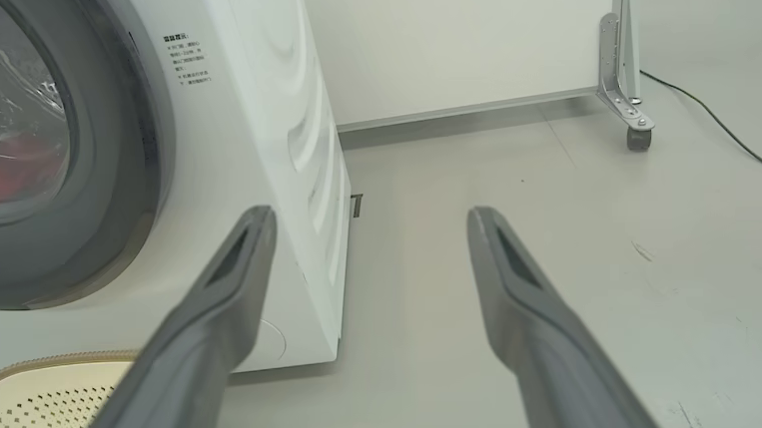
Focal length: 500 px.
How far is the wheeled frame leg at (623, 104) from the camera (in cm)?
104.4
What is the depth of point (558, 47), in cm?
102.4
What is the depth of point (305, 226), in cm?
59.7
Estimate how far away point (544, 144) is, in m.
1.079
